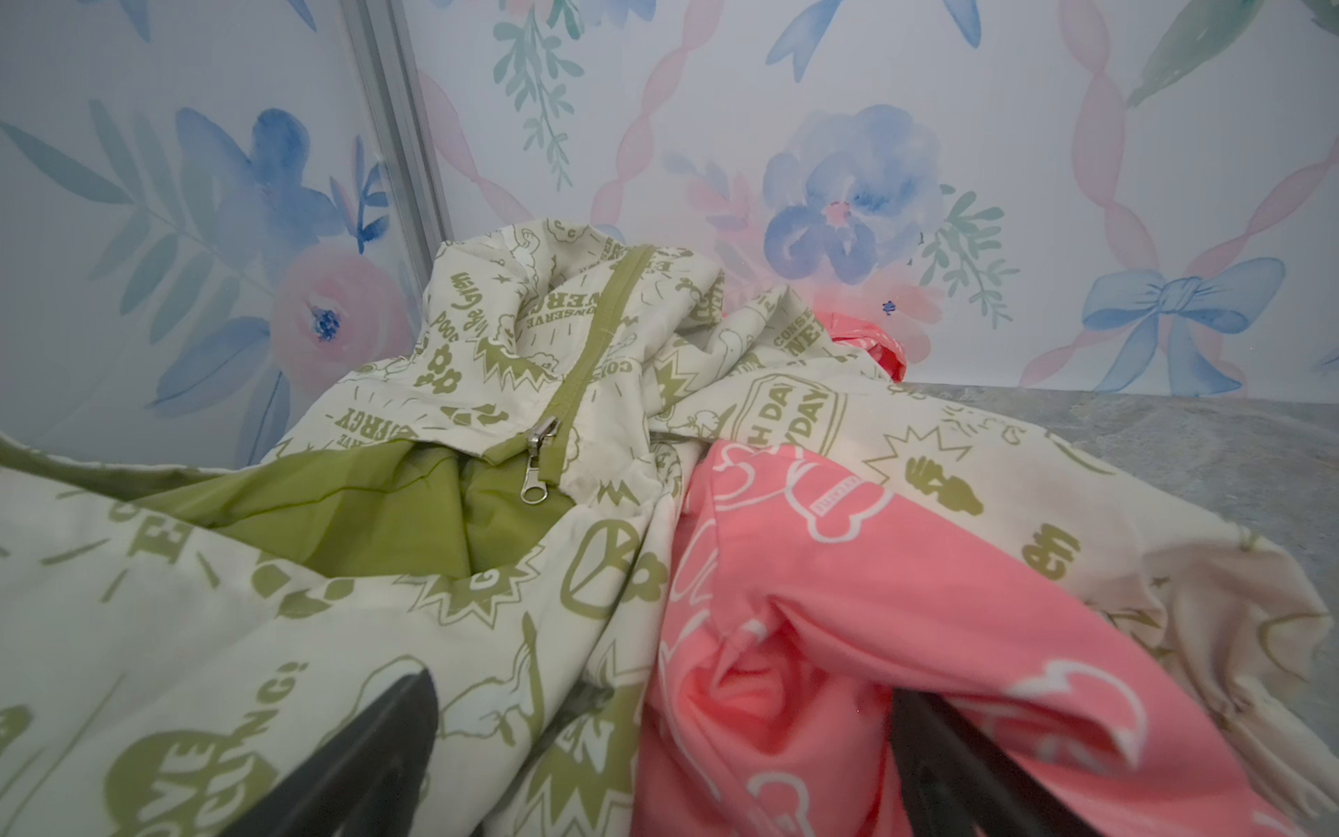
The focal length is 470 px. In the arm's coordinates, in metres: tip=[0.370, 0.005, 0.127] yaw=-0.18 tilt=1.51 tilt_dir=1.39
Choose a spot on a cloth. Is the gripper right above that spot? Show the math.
Cloth: at (834, 597)
Spot straight below the gripper: (656, 739)
Offset right in the image ≈ 0.037 m
Offset up in the image ≈ 0.011 m
Image right, in the arm's axes = (cos(yaw), sin(yaw)) = (cos(-0.18), sin(-0.18)) = (0.984, -0.179)
Image up, in the arm's axes = (-sin(yaw), cos(yaw)) = (0.179, 0.984)
Move = offset right * image right + offset up * image up = 0.037 * (0.984, -0.179) + 0.011 * (0.179, 0.984) = (0.038, 0.004) m
New position = tip + move = (0.370, 0.005) + (0.038, 0.004) = (0.408, 0.009) m
Distance to move = sqrt(0.038^2 + 0.004^2) = 0.038 m
Lined up (within 0.02 m)? 0.038 >= 0.02, so no
